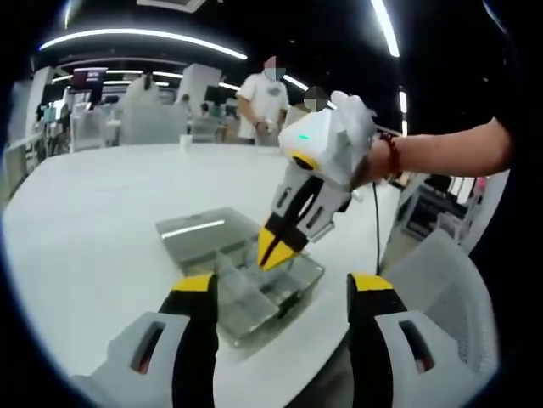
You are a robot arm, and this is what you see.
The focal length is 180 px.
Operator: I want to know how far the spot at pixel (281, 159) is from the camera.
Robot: ~115.0 centimetres.
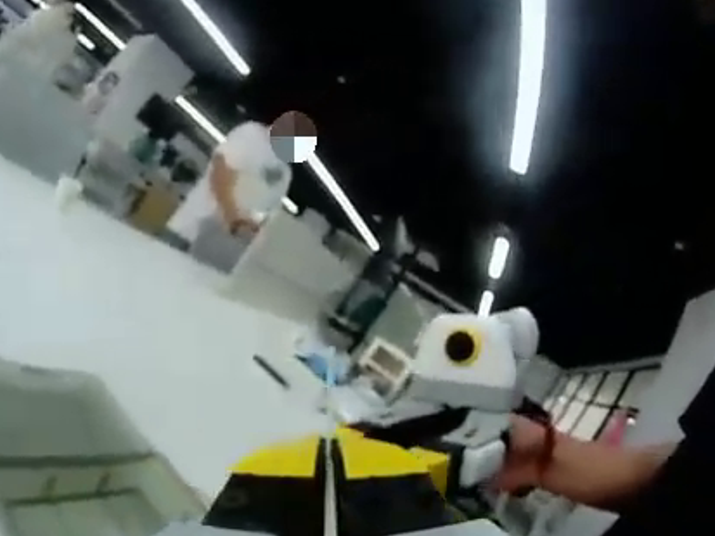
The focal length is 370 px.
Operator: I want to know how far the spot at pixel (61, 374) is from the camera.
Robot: ~25.4 centimetres.
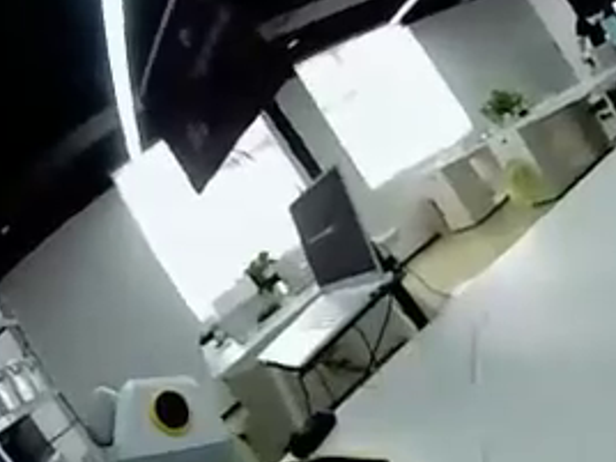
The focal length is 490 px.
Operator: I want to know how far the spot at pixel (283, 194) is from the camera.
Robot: ~496.7 centimetres.
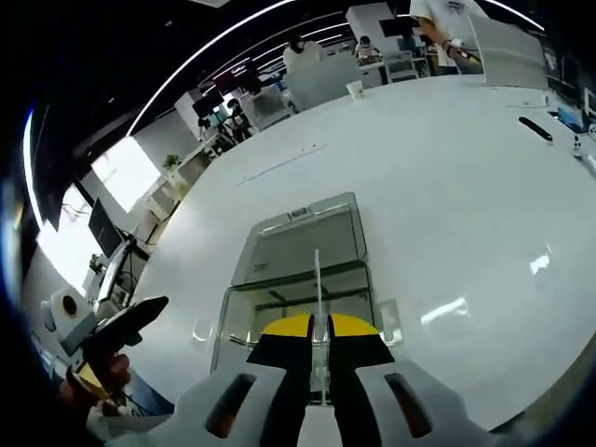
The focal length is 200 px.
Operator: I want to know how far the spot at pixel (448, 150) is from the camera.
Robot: ~27.3 centimetres.
